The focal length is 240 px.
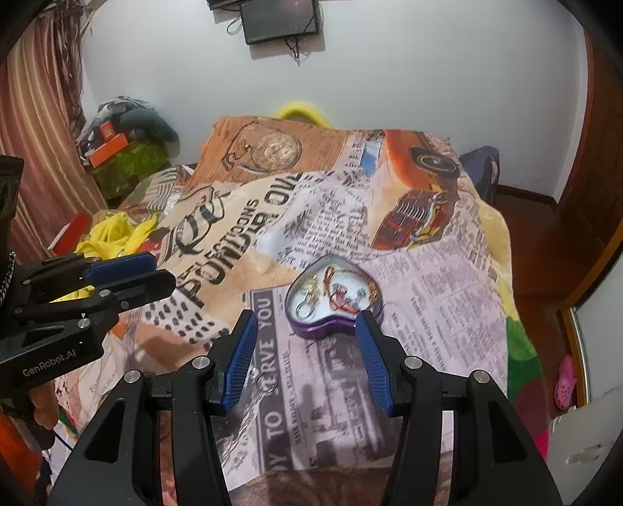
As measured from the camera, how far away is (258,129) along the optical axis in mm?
594

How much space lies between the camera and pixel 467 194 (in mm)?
412

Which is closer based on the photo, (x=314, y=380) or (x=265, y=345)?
(x=314, y=380)

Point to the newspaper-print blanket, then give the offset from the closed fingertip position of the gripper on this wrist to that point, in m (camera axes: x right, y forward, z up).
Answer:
(440, 288), offset (0.163, 0.125, 0.000)

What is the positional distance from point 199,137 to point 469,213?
1.656 meters

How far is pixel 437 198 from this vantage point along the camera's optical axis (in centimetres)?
40.4

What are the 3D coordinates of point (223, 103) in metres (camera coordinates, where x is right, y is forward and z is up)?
(-0.500, 1.218, 0.965)

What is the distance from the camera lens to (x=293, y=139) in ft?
1.909

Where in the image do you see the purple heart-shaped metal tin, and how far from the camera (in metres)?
(334, 307), 0.241 metres

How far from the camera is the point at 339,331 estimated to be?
0.239 meters

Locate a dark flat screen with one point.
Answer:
(280, 17)

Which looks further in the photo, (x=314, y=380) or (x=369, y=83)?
(x=369, y=83)

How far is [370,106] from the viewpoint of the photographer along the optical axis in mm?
1117

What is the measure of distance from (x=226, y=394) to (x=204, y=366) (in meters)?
0.014

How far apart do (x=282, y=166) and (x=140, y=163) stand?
1322 mm

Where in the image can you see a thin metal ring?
(267, 383)

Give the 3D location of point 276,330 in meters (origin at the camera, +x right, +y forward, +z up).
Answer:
(-0.030, 0.254, -0.079)

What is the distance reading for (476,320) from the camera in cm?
21.7

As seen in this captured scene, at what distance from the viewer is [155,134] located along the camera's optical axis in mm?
1267

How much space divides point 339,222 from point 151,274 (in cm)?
27.1

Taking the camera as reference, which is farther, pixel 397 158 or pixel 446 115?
pixel 446 115
